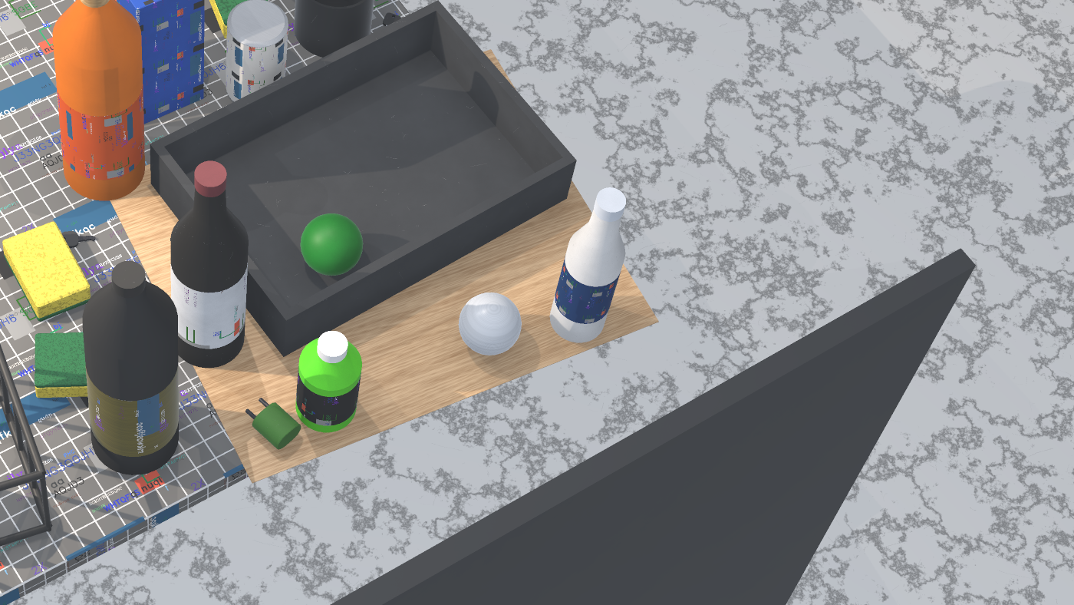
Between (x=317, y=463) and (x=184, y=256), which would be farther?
(x=317, y=463)

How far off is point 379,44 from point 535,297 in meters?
0.340

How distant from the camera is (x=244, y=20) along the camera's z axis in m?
2.409

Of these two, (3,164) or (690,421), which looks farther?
(3,164)

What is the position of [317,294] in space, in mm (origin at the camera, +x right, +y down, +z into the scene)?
(-227, -8, 2295)

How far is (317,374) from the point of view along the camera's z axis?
7.274 feet

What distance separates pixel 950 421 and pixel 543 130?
1.065m

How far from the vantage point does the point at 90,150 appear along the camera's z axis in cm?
233.0

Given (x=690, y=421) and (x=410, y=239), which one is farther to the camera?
(x=410, y=239)

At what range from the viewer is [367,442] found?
3.100m

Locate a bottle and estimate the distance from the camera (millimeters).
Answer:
(132, 371), 2067 millimeters

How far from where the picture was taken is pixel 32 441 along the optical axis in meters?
2.112

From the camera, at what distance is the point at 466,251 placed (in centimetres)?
242.8

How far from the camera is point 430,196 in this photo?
2.464 meters

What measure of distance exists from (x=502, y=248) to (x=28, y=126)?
1.771 feet

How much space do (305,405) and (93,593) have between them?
80.1cm

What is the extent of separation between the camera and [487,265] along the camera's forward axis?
2431 millimetres

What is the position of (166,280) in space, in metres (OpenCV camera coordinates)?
(-0.395, -0.023, 2.366)
